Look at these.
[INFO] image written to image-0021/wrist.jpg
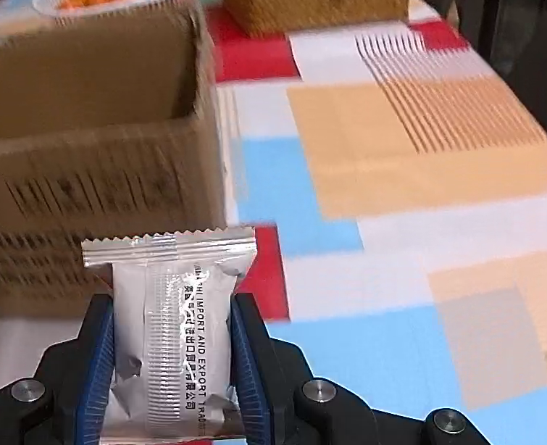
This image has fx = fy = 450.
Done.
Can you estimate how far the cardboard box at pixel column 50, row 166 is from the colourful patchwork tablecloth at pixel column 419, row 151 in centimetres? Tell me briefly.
roughly 31.9 cm
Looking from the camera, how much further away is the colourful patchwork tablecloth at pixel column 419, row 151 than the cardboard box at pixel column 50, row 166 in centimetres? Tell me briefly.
Roughly 21.8 cm.
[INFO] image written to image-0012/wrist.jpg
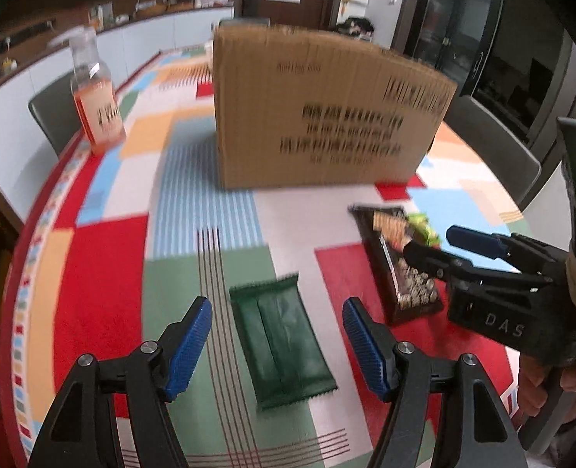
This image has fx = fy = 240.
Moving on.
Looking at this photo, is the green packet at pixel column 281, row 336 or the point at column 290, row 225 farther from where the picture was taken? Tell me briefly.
It would be the point at column 290, row 225.
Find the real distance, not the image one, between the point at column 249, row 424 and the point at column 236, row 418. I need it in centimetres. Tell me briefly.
0.9 cm
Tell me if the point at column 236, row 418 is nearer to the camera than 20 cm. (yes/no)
yes
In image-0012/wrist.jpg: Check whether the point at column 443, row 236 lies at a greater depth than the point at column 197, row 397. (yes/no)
yes
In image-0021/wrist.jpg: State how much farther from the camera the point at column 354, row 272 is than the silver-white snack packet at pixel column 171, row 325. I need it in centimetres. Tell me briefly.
The point at column 354, row 272 is farther by 20.8 cm.
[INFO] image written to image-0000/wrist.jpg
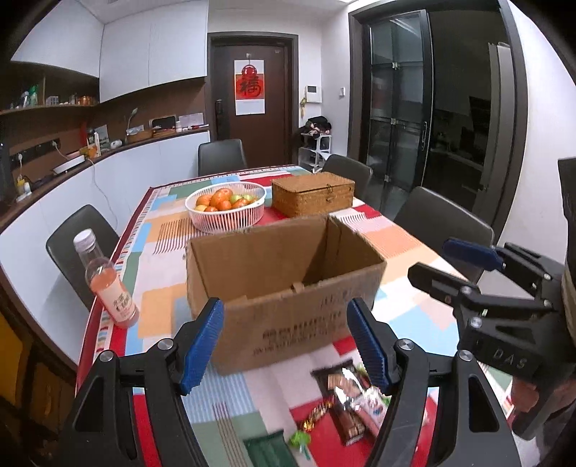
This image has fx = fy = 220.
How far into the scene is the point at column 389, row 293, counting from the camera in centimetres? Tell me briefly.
About 40.4 cm from the camera.
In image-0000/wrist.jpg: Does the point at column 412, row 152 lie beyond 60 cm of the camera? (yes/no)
yes
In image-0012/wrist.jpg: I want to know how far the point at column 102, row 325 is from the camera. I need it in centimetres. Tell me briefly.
Its depth is about 13.5 cm.
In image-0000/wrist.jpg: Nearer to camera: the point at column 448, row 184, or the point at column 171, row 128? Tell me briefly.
The point at column 171, row 128 is closest.
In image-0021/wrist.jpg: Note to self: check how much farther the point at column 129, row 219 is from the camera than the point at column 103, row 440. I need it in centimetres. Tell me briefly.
Something like 10.4 cm.
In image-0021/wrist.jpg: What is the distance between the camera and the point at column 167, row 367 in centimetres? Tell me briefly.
The depth is 9.5 cm.
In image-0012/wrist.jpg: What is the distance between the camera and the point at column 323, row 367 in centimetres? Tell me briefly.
14.0 cm or so.
